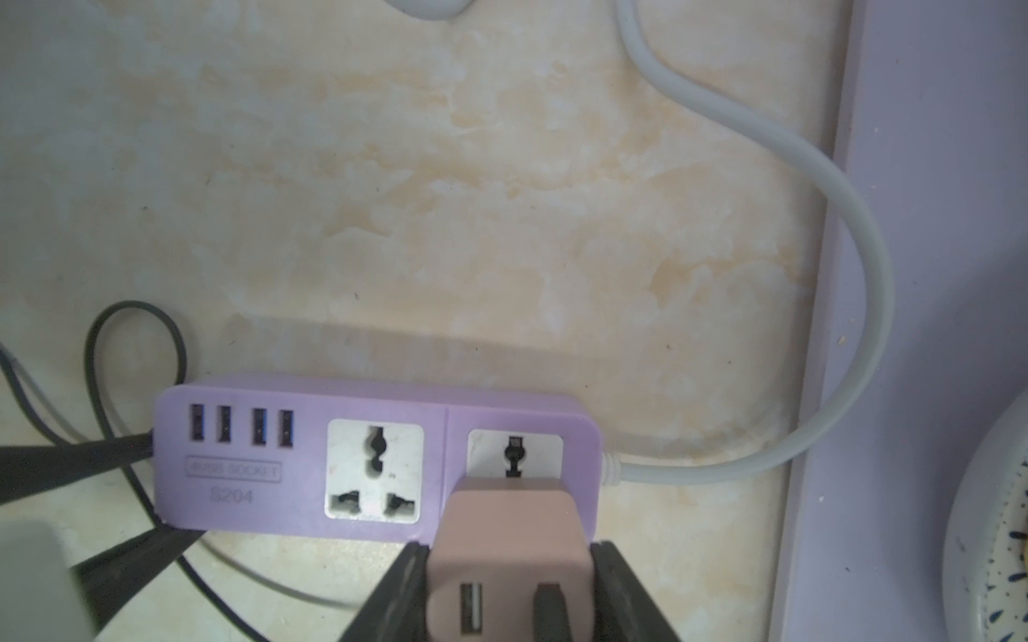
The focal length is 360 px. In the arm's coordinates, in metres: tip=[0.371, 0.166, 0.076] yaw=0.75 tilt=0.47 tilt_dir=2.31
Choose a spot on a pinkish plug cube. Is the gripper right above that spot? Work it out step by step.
Pinkish plug cube: at (508, 533)
Where the gripper would land: (511, 535)
Offset right in the image ≈ 0.000 m
Offset up in the image ≈ 0.003 m
Image right, in the arm's axes = (cos(yaw), sin(yaw)) = (cos(0.75), sin(0.75)) = (0.732, 0.682)
Image up, in the arm's axes = (-sin(yaw), cos(yaw)) = (-0.682, 0.732)
Move = offset right * image right + offset up * image up = 0.000 * (0.732, 0.682) + 0.003 * (-0.682, 0.732) = (-0.002, 0.002) m
New position = tip + move = (0.371, 0.166) + (-0.002, 0.002) = (0.369, 0.168) m
Distance to move = sqrt((-0.002)^2 + 0.002^2) = 0.003 m
Lined up (within 0.02 m)? 0.003 < 0.02, so yes
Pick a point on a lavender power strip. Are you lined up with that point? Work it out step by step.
Lavender power strip: at (250, 501)
Where the gripper would land: (511, 535)
Offset right in the image ≈ -0.090 m
Offset up in the image ≈ -0.006 m (as if seen from straight overhead; perspective puts the point's pixel above the landing spot)
Image right, in the arm's axes = (cos(yaw), sin(yaw)) = (cos(0.75), sin(0.75)) = (0.732, 0.682)
Image up, in the arm's axes = (-sin(yaw), cos(yaw)) = (-0.682, 0.732)
Move = offset right * image right + offset up * image up = -0.090 * (0.732, 0.682) + (-0.006) * (-0.682, 0.732) = (-0.062, -0.066) m
New position = tip + move = (0.371, 0.166) + (-0.062, -0.066) = (0.309, 0.100) m
Distance to move = sqrt((-0.062)^2 + (-0.066)^2) = 0.091 m
Lined up (within 0.02 m)? 0.091 >= 0.02, so no
